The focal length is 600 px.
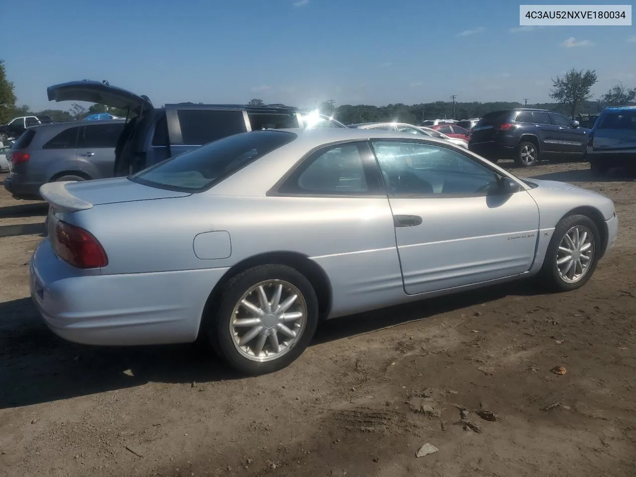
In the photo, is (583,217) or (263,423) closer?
(263,423)

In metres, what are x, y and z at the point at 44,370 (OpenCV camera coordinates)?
(-1.74, 0.84, 3.81)

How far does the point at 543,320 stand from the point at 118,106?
5.76 meters

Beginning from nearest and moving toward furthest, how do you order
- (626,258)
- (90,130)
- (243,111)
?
(626,258) → (243,111) → (90,130)

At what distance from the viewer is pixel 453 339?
4.29 meters

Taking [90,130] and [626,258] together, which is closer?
[626,258]

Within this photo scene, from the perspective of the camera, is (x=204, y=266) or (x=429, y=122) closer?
(x=204, y=266)

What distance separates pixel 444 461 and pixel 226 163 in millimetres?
2295

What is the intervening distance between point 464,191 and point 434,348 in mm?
1246

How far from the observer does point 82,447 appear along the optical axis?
2.96m

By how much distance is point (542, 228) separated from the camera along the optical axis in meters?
4.87

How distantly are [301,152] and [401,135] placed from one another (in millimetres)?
899

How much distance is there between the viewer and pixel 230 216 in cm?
349

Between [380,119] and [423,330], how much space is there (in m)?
33.7

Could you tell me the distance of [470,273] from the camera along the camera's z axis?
450cm

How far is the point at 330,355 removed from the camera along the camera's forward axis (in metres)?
4.05

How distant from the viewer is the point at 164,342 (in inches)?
135

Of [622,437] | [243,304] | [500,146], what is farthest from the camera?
[500,146]

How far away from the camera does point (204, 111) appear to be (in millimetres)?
7875

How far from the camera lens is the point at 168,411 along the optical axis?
10.8 feet

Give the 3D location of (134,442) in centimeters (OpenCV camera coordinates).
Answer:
(-92, 102, 300)

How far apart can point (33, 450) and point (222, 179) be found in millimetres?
1797

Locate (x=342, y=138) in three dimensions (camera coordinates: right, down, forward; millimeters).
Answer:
(172, -697, 4188)
